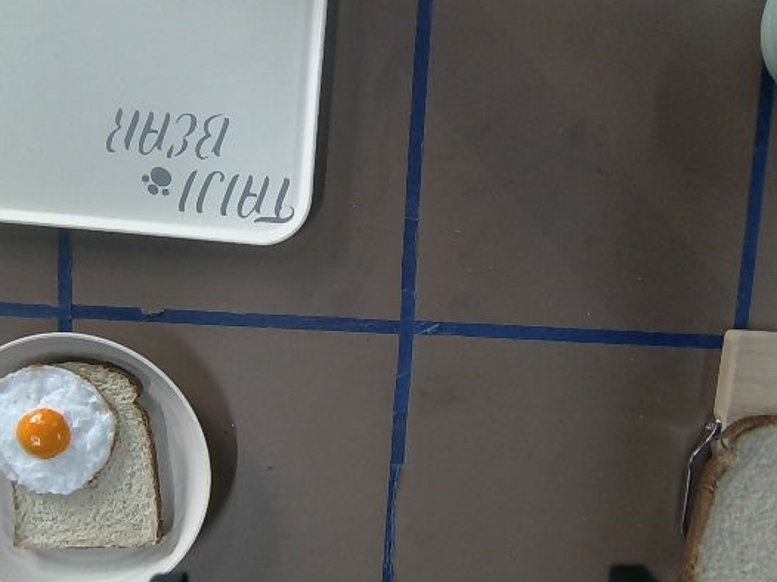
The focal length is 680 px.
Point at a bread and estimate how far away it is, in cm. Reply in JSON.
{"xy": [749, 542], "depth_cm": 47.3}
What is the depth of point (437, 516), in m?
0.505
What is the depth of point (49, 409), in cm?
47.0
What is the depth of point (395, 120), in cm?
46.8
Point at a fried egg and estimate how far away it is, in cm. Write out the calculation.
Location: (48, 421)
Opposite edges: (2, 472), (90, 384)
Apparent size = √((90 - 2)² + (472 - 384)²) = 124 px
True size ≈ 9.0 cm
Depth = focal length · true size / apparent size = 680 · 9.0 / 124 = 49.4 cm
